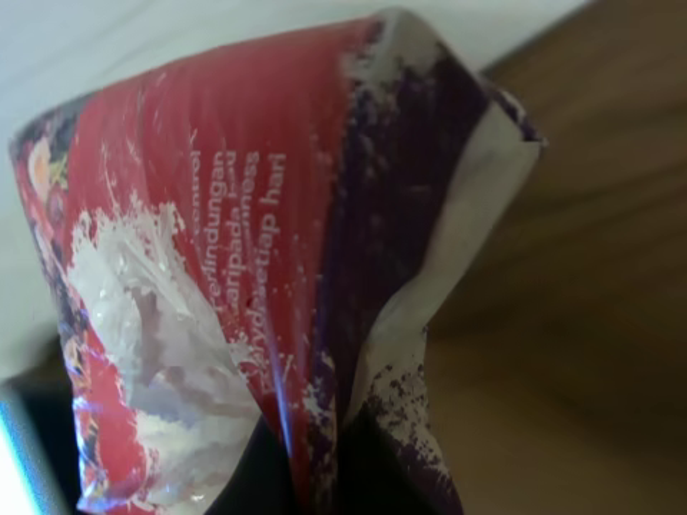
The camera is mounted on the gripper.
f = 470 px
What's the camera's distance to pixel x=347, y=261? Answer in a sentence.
The depth of pixel x=347, y=261 is 7.4 centimetres.

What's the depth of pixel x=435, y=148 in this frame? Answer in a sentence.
Pixel x=435, y=148 sits 8.3 centimetres from the camera.

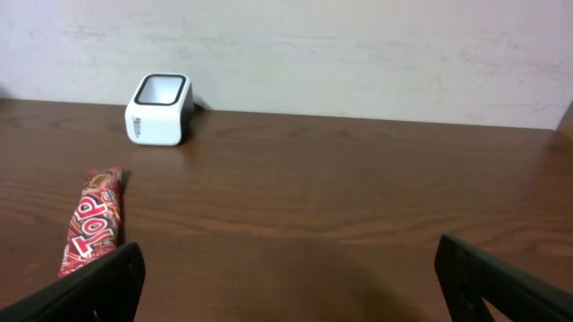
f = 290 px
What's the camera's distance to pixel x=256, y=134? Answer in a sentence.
The depth of pixel x=256, y=134 is 52.7 centimetres.

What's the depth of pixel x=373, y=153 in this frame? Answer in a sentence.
Pixel x=373, y=153 sits 48.8 centimetres from the camera.

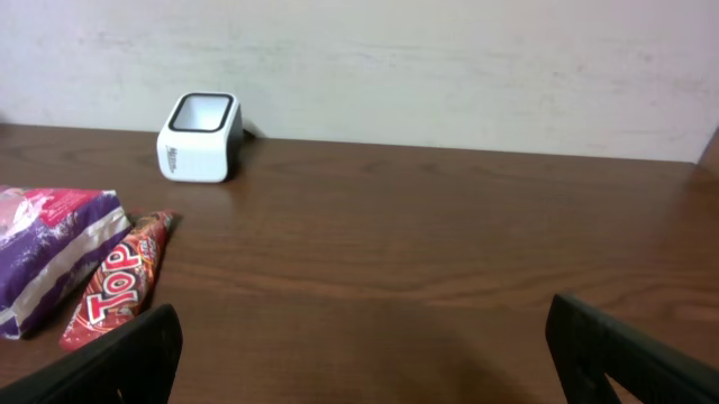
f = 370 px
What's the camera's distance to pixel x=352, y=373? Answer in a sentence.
The depth of pixel x=352, y=373 is 25.7 centimetres.

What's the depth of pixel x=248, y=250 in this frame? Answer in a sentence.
Pixel x=248, y=250 sits 36.6 centimetres from the camera.

